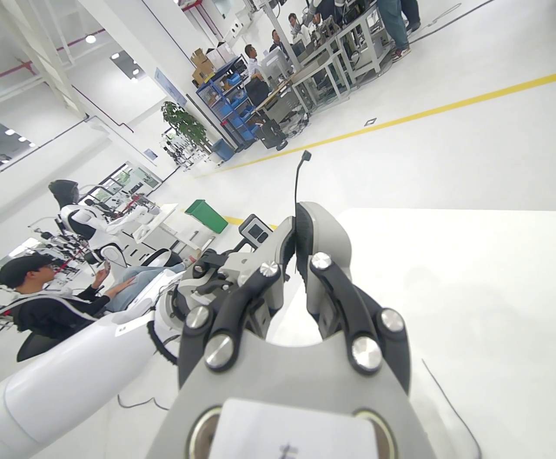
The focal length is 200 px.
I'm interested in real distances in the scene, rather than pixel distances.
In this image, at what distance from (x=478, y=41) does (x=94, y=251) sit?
4704 mm

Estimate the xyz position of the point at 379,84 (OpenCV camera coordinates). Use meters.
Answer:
(1.277, -1.950, 2.901)

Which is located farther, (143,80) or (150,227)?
(143,80)

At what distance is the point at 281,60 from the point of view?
3.629m

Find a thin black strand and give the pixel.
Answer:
(449, 401)

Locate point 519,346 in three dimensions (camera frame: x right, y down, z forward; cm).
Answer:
(27.7, 16.2, 23.7)

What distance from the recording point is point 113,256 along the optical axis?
2.095 m

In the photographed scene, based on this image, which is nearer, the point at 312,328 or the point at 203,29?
the point at 312,328

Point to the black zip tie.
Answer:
(306, 155)

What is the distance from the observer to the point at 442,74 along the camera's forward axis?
2.100 metres

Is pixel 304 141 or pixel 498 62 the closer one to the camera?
pixel 498 62

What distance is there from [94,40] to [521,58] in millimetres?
8337

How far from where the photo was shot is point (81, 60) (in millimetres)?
4882

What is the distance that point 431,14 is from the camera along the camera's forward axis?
11.084 ft

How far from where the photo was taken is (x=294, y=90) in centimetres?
359.7

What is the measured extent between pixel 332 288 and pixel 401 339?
27 mm

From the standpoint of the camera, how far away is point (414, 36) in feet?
10.834

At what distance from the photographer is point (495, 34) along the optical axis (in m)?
2.000

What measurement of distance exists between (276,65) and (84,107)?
17.649ft
